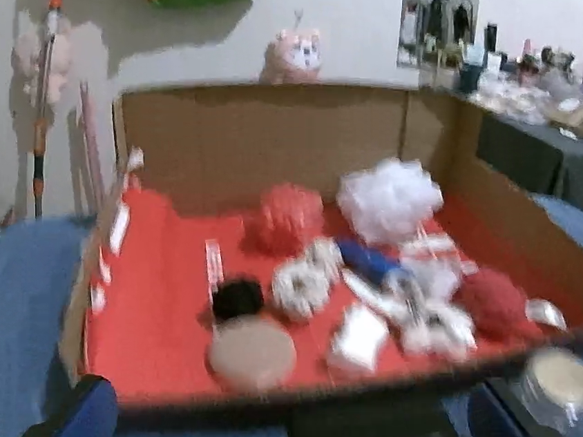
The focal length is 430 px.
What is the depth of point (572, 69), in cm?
118.0
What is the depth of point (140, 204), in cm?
37.0
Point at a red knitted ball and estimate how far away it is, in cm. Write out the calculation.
Position in the image: (291, 212)
Edges: (276, 256), (302, 188)
Apparent span = √((302 - 276)² + (256 - 188)²) = 73 px
Actual span ≈ 6.3 cm
Depth = focal length × actual span / apparent span = 430 × 6.3 / 73 = 37.1 cm
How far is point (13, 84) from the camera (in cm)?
100.8
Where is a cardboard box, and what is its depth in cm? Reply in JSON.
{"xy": [218, 146], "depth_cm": 39.4}
